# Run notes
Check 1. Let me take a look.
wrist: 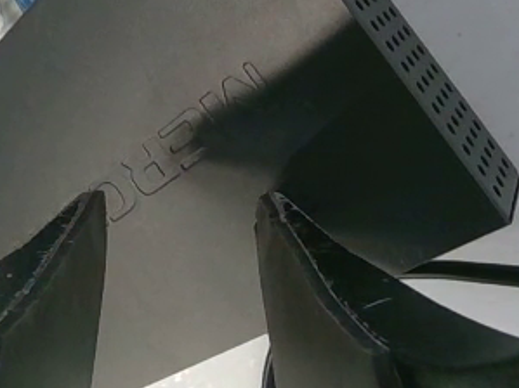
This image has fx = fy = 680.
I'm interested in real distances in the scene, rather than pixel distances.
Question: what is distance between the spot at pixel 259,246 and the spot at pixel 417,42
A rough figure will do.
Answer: 2 inches or so.

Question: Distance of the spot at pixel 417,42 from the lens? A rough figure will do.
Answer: 6 inches from the camera.

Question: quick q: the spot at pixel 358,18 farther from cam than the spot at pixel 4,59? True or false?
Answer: false

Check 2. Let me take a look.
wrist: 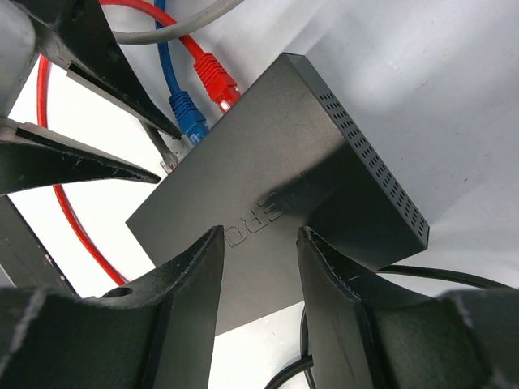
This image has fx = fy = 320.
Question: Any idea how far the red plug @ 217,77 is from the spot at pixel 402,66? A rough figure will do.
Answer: The distance is about 3 inches.

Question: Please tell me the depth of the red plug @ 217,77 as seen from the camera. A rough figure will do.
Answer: The camera is 6 inches from the red plug @ 217,77.

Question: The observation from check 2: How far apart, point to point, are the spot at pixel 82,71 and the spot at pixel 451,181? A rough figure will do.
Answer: Straight line: 7 inches.

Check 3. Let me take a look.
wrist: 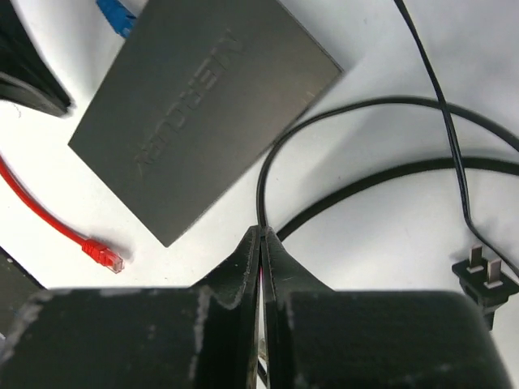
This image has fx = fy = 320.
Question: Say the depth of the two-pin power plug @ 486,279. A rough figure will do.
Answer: It's roughly 7 inches from the lens.

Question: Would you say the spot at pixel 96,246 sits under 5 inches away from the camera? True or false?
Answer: false

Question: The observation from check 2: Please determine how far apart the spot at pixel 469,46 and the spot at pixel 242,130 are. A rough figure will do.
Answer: 4 inches or so.

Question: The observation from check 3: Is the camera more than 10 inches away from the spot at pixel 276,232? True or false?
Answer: false

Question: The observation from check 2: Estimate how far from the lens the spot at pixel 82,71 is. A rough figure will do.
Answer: That's 5 inches.

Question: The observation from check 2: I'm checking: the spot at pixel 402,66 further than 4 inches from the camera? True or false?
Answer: true

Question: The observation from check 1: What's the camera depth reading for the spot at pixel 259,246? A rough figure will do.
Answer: Roughly 6 inches from the viewpoint.

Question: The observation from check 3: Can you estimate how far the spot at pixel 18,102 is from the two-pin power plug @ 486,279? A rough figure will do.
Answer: Estimated: 11 inches.

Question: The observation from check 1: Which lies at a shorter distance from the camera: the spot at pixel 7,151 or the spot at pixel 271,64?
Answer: The spot at pixel 271,64 is closest.

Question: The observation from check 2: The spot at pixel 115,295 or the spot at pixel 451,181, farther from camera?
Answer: Looks like the spot at pixel 451,181.

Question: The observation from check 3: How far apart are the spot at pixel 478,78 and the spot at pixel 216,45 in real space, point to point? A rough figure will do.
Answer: The distance is about 5 inches.

